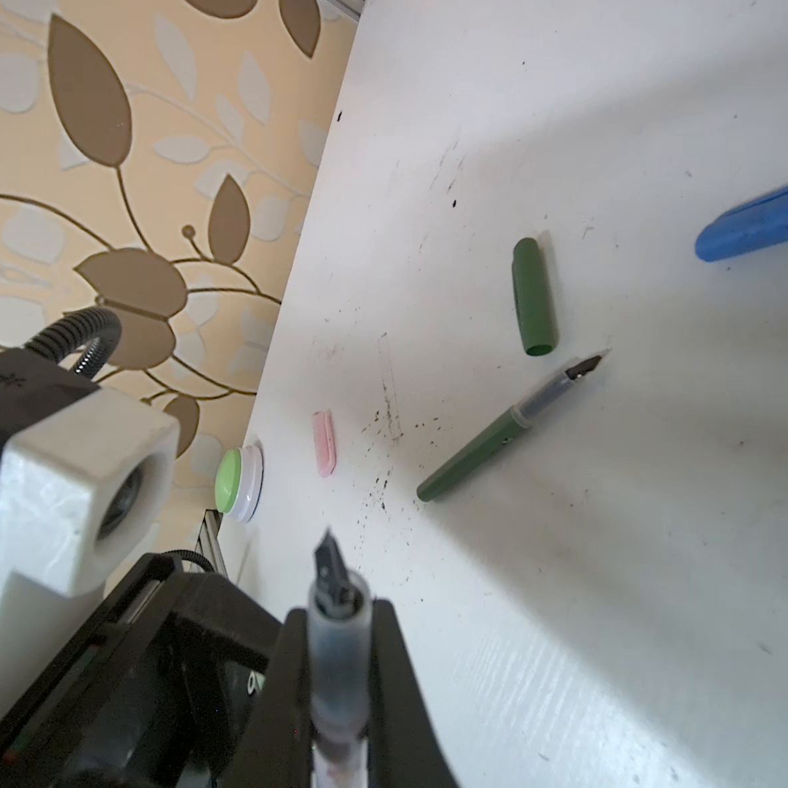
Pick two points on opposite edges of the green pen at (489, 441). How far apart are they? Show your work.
True size ≈ 12.0 cm
Opposite edges: (418, 498), (601, 352)
Size in pixels = √((601 − 418)² + (498 − 352)²) = 234 px
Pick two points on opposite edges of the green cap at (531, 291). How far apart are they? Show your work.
True size ≈ 5.9 cm
Opposite edges: (523, 238), (542, 355)
Size in pixels = √((542 − 523)² + (355 − 238)²) = 119 px
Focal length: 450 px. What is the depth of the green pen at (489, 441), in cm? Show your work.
Depth = focal length × true size ÷ size in pixels = 450 × 12.0 ÷ 234 = 23.1 cm
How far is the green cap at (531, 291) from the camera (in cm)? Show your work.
Depth = focal length × true size ÷ size in pixels = 450 × 5.9 ÷ 119 = 22.3 cm
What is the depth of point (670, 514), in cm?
15.5
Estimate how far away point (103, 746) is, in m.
0.113
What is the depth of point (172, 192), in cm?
59.7
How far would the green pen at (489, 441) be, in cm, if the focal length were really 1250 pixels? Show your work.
Depth = focal length × true size ÷ size in pixels = 1250 × 12.0 ÷ 234 = 64.1 cm
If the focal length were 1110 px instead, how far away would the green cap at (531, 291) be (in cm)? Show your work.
Depth = focal length × true size ÷ size in pixels = 1110 × 5.9 ÷ 119 = 55.0 cm
